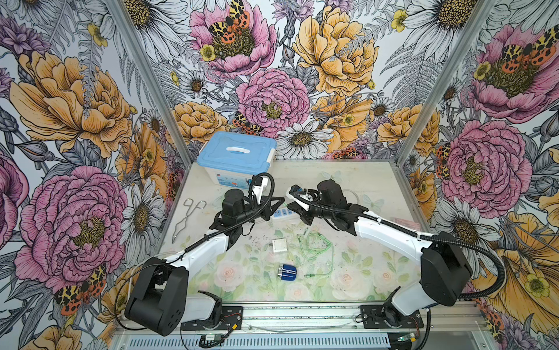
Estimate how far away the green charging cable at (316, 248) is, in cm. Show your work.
Edges: (301, 250), (332, 245)
True size ≈ 13.0 cm
Size in pixels = √((332 − 301)² + (250 − 245)²) = 31 px
Focal length ≈ 220 px
Depth = focal length × true size / size in pixels = 220 × 13.0 / 31 = 92.3 cm
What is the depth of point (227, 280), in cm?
84.2
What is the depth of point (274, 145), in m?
1.062
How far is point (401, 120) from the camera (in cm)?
109.3
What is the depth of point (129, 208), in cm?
80.1
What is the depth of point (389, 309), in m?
0.667
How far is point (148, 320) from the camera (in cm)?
41.9
